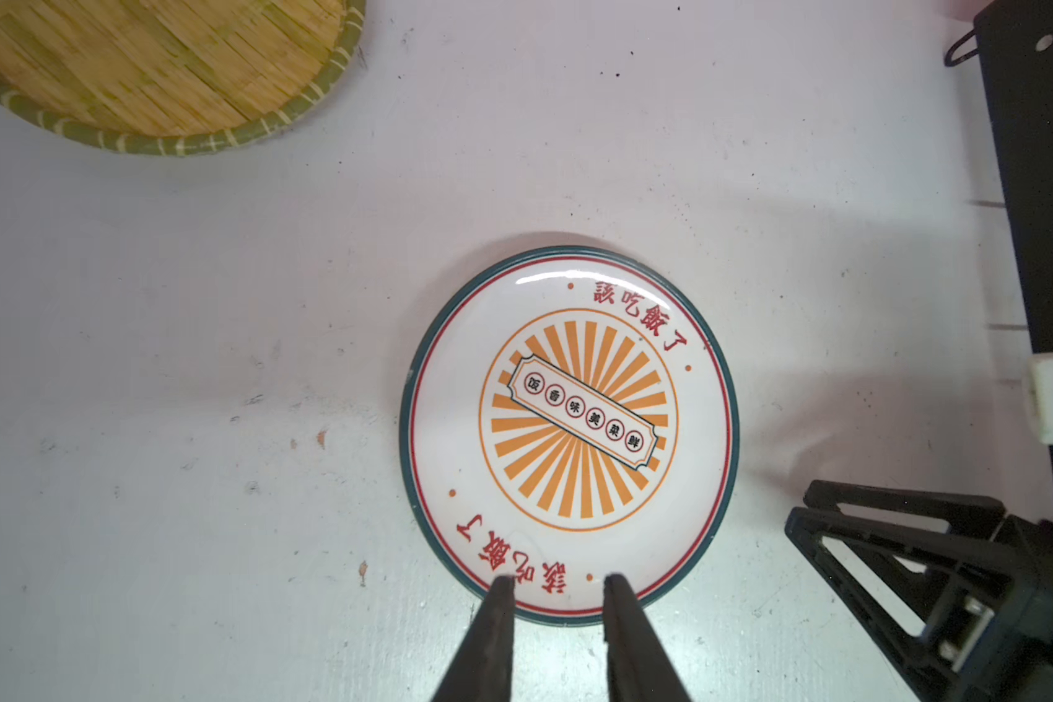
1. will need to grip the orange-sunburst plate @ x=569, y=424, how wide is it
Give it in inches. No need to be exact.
~7 in
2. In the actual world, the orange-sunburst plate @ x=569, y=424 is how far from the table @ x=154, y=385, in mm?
~197 mm
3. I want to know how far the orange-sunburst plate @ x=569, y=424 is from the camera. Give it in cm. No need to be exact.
~23 cm
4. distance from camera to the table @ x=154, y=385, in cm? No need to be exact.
~19 cm
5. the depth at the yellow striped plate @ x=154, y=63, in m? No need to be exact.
~0.20 m
